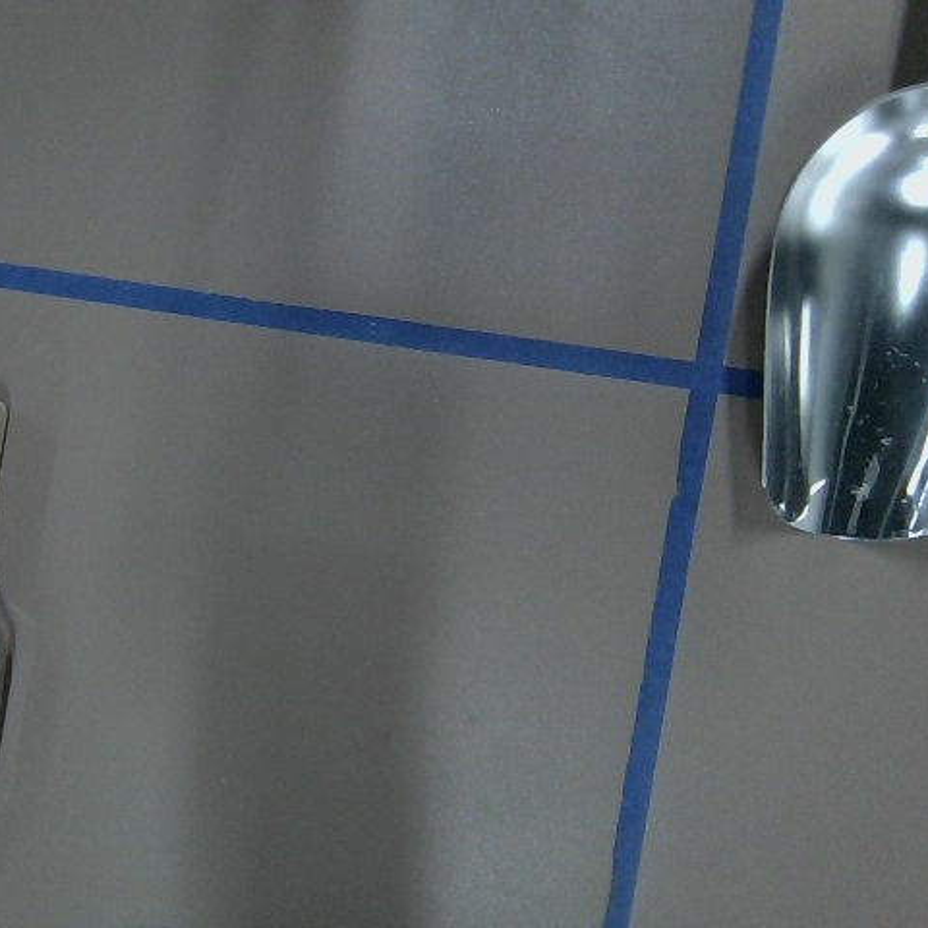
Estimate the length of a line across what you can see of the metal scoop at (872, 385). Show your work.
True size ≈ 14.1 cm
Edges: (872, 103), (872, 538)
Apparent size = 538 - 103 = 435 px
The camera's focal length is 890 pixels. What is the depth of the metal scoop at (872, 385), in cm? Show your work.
Distance = focal length × true size / apparent size = 890 × 14.1 / 435 = 28.8 cm
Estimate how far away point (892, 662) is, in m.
0.318
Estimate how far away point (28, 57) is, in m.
0.354
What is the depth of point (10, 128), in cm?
35.5
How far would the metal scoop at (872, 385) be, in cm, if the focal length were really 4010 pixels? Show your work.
Distance = focal length × true size / apparent size = 4010 × 14.1 / 435 = 130.0 cm
